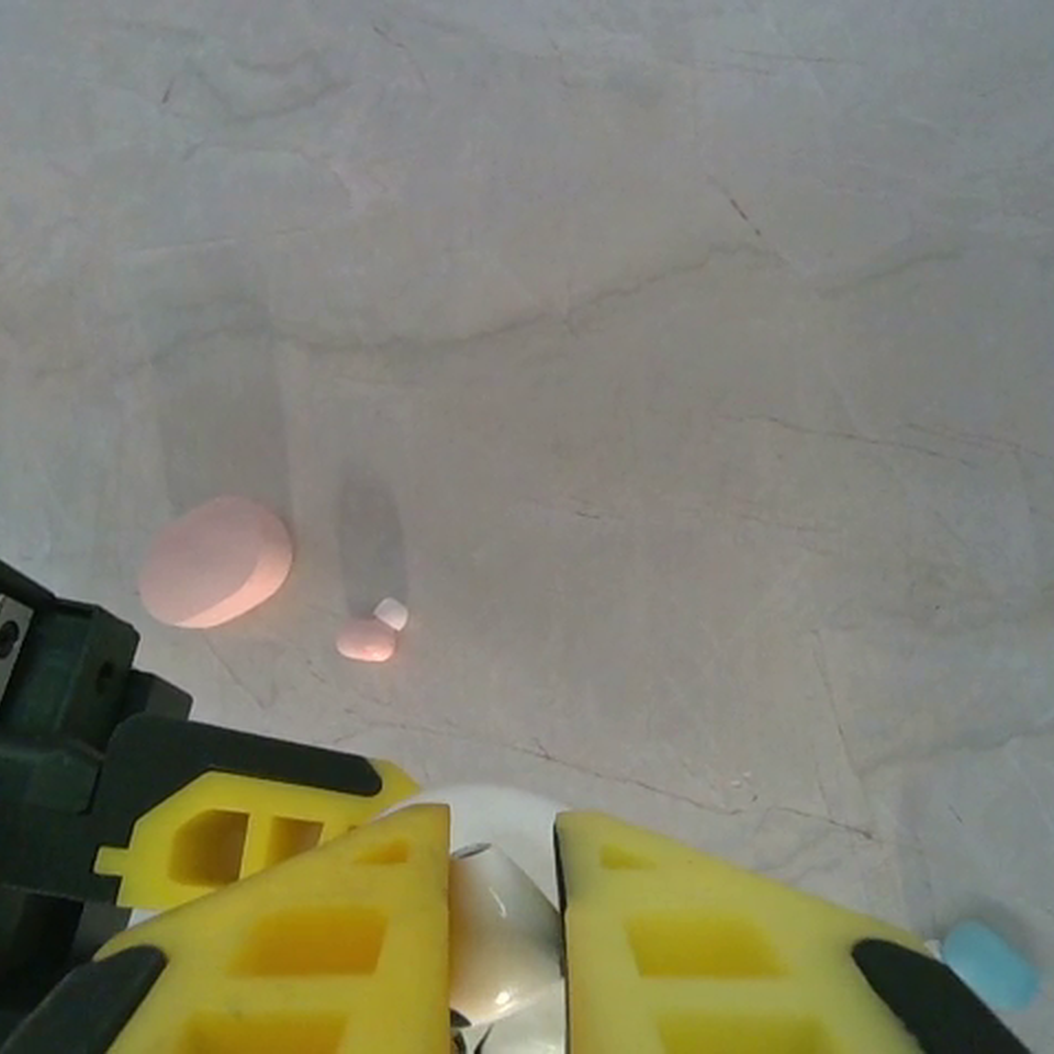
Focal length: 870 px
Keeping the camera still, which direction would the pink pebble-shaped case at [216, 561] have to move to be centred left-to-right in the image? Answer left or right.
right

Is the pink pebble-shaped case at [216, 561] too wide for the jaws at an opening of 9 cm?
nope

